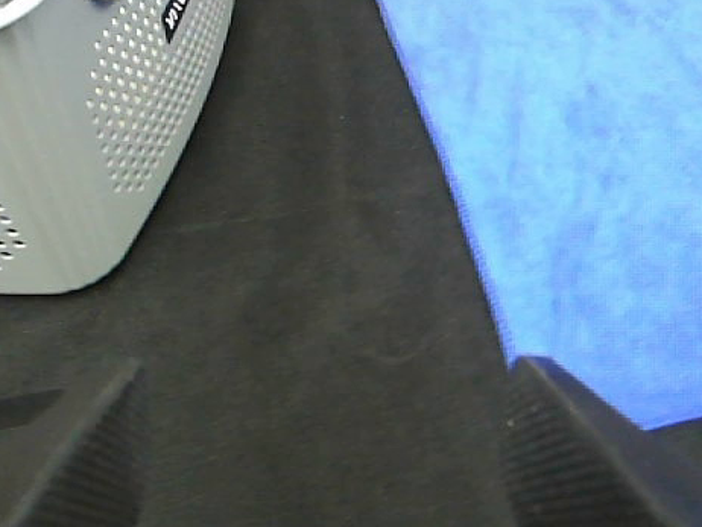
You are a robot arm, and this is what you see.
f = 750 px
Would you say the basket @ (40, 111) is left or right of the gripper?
left

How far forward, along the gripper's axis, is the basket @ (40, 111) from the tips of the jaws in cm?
~23.6 cm

